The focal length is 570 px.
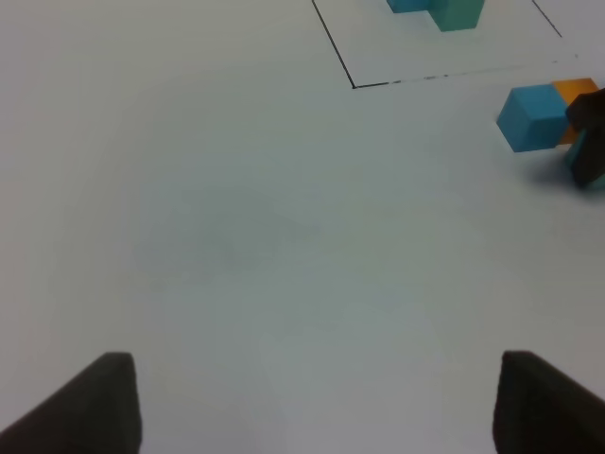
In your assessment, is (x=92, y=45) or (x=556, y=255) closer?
(x=556, y=255)

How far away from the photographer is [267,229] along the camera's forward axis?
16.57 inches

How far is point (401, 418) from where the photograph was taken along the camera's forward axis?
13.48 inches

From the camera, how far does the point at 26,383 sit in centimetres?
33.5

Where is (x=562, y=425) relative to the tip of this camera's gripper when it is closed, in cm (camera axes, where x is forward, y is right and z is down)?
(-2.8, 3.9, 0.2)

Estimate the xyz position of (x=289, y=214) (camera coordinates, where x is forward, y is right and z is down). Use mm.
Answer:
(431, -14, -12)

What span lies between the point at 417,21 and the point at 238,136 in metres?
0.255

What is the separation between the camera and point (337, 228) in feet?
1.400

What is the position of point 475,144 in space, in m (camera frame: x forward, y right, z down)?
(0.494, 0.144, -0.074)

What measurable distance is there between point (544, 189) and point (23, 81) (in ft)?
1.471

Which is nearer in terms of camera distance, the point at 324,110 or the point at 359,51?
the point at 324,110

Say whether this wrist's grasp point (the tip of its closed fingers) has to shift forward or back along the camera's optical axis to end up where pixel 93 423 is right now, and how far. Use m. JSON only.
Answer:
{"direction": "back", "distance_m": 0.019}

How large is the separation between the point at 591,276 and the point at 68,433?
40.1 centimetres

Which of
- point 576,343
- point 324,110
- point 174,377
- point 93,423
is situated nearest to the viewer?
point 93,423

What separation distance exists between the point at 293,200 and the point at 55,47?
11.03 inches

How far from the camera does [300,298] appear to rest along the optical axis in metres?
0.387

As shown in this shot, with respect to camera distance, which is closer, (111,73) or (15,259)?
(15,259)

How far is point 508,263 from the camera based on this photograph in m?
0.419

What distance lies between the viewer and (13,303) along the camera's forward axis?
367 mm

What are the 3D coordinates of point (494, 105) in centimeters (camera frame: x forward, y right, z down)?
(52.8, 17.1, -11.4)

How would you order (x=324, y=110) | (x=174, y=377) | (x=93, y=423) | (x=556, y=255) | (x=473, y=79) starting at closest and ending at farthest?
(x=93, y=423) < (x=174, y=377) < (x=556, y=255) < (x=324, y=110) < (x=473, y=79)

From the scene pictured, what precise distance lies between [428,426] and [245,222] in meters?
0.188

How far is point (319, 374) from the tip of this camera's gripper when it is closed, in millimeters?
239

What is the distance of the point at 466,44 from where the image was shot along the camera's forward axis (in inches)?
22.95

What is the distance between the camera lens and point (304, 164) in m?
0.465

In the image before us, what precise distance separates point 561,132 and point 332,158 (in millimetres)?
191

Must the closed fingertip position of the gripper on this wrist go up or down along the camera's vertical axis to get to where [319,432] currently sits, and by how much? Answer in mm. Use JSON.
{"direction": "down", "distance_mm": 87}
